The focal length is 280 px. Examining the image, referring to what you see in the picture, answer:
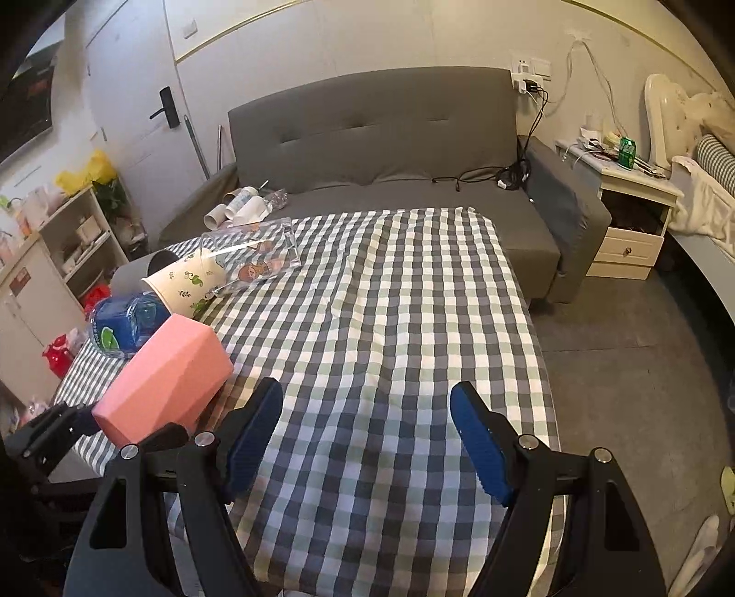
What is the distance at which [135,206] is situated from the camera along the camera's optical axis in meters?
1.458

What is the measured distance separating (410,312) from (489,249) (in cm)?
12.2

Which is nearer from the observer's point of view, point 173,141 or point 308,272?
point 308,272

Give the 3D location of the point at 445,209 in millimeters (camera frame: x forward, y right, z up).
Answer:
(341, 100, 128)

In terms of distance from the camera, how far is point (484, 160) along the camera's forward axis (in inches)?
34.48

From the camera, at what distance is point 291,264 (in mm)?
287

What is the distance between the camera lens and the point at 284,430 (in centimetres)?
17.1

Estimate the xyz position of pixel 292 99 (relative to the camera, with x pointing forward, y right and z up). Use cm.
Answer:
(87.3, -29.6, 83.0)

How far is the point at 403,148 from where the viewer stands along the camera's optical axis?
0.921m

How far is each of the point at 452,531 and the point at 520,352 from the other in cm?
13.0

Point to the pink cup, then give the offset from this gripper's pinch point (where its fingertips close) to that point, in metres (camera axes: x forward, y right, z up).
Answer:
(166, 376), offset (0.005, -0.120, -0.004)

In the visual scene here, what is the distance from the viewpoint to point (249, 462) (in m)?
0.073

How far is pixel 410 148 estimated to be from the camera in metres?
0.914

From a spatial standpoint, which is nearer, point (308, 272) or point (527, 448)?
point (527, 448)

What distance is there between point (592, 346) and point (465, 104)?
931mm

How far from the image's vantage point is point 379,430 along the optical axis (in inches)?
6.38

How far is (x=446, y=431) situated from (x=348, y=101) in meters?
1.105

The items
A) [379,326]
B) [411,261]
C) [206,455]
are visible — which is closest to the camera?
[206,455]
